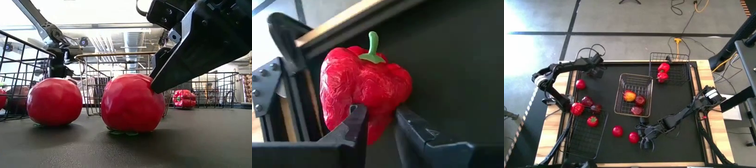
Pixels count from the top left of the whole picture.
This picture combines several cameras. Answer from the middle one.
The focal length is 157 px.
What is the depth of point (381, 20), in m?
0.146
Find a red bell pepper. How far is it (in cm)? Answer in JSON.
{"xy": [364, 88], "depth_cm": 10.4}
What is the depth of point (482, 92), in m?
0.124
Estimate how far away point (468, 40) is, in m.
0.128
